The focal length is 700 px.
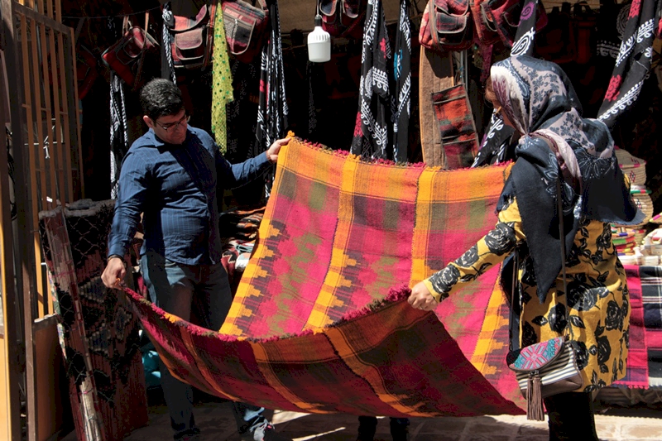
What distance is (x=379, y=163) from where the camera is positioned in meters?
3.28

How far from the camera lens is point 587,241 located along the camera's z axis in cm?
200

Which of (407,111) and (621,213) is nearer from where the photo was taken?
(621,213)

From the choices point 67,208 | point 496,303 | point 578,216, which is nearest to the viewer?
point 578,216

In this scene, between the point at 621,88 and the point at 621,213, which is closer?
the point at 621,213

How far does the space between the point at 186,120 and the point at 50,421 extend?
1.62 meters

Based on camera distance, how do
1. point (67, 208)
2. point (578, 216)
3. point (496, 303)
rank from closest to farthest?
point (578, 216)
point (496, 303)
point (67, 208)

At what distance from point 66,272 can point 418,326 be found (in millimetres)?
1977

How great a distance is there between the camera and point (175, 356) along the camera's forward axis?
267 cm

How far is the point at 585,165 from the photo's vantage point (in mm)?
1957

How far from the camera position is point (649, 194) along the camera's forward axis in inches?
166

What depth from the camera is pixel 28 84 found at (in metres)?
3.32

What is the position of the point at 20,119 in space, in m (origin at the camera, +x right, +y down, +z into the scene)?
(-1.38, -0.45, 3.10)

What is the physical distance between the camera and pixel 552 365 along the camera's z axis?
1.92m

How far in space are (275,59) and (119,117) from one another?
122cm

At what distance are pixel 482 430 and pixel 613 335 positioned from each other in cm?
150

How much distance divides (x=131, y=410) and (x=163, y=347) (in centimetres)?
111

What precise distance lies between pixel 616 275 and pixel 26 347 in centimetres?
256

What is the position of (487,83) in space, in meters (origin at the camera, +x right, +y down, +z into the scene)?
(0.53, -0.46, 2.35)

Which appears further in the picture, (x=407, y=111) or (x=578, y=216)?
(x=407, y=111)

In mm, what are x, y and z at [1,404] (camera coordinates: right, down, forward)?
(-1508, 840, 3182)

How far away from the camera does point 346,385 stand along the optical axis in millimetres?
2318

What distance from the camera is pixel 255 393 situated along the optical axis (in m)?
2.55
